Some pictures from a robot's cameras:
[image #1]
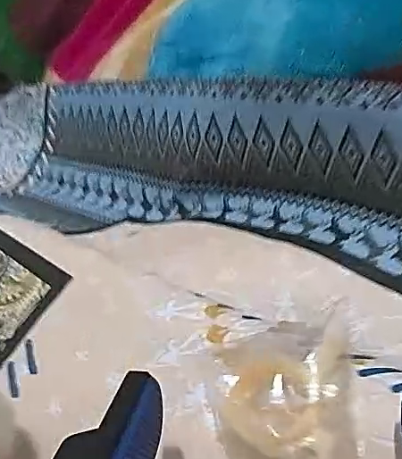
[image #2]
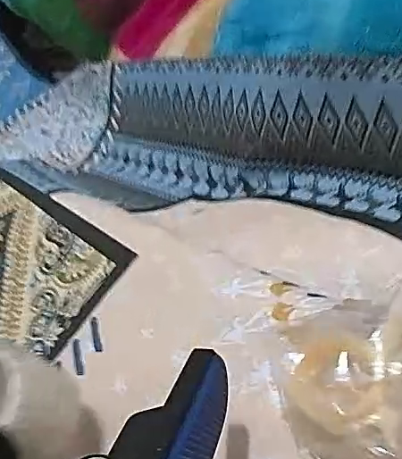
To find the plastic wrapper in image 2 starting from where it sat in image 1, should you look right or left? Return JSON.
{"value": "right"}
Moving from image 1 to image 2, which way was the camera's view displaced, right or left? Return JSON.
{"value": "left"}
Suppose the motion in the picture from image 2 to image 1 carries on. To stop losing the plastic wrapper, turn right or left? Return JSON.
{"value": "left"}
